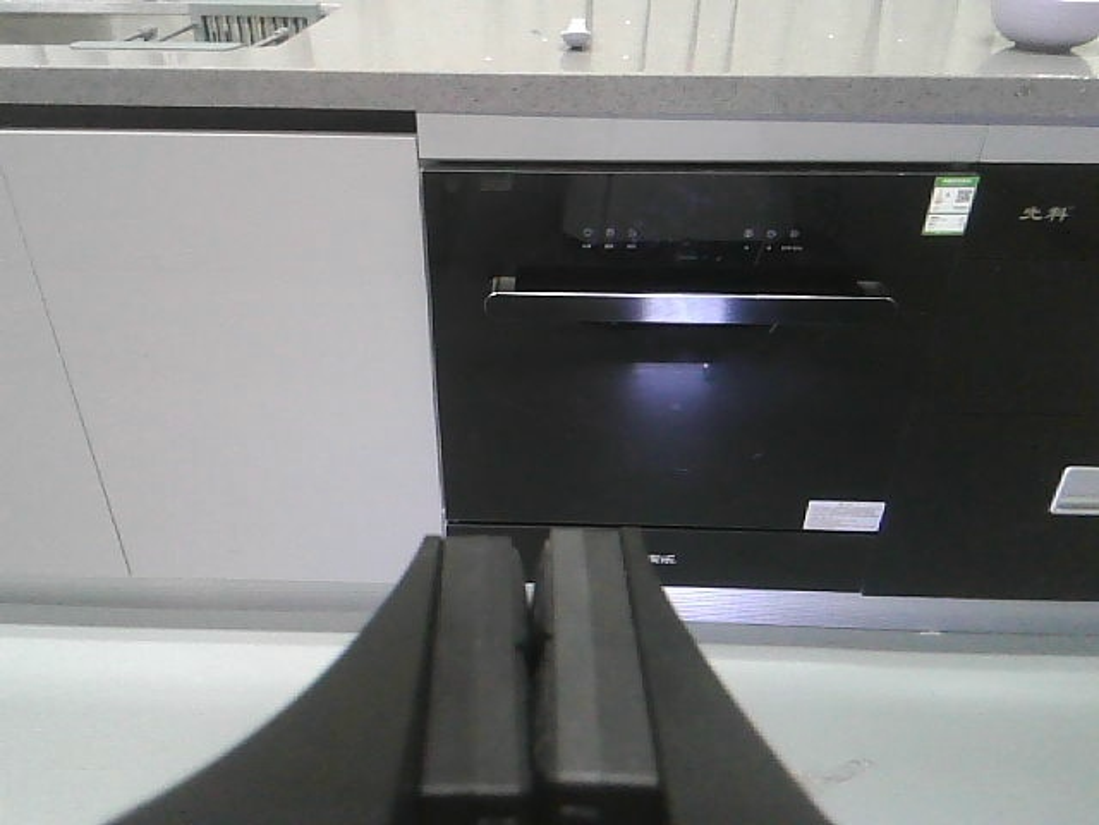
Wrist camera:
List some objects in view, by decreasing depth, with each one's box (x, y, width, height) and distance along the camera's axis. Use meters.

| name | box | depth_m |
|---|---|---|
| white cabinet | [0, 174, 125, 404] | 1.143 |
| black built-in oven | [424, 165, 675, 433] | 0.993 |
| white cabinet | [0, 132, 441, 449] | 0.986 |

